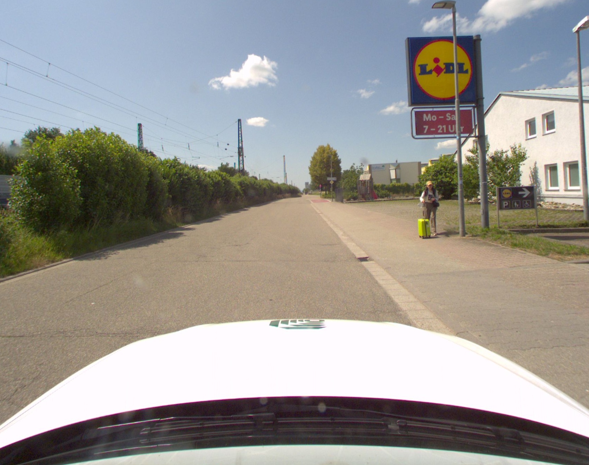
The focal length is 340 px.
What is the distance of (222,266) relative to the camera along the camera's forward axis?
6.99 m

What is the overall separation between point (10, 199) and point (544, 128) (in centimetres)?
2320

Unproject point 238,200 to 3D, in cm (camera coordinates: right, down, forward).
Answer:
(-583, -337, 3447)

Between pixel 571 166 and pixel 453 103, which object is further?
pixel 571 166

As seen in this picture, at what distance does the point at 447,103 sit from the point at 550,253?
4973mm

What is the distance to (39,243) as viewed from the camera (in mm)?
7769

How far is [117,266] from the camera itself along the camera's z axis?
7.30 meters

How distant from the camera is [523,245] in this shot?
7.54 m

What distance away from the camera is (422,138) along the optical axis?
9564 millimetres

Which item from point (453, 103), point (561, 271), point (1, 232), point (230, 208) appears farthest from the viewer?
point (230, 208)

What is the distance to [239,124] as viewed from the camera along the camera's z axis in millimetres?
50529

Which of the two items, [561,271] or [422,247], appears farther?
[422,247]

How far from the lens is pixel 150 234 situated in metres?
12.5

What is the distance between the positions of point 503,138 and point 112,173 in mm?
23504

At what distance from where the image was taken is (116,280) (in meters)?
6.06

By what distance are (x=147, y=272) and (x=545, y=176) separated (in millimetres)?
20532

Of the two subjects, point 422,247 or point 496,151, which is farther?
point 496,151

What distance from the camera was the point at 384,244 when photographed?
30.1 ft

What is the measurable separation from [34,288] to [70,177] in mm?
5148

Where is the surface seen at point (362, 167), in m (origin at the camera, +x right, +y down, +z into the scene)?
(13.49, -12.97, 66.97)

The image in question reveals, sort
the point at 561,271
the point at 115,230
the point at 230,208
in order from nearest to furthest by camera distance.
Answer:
the point at 561,271 → the point at 115,230 → the point at 230,208

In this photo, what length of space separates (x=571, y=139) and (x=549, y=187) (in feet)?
10.1

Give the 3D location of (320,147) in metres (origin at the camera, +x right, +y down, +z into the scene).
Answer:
(5.60, -18.56, 72.93)
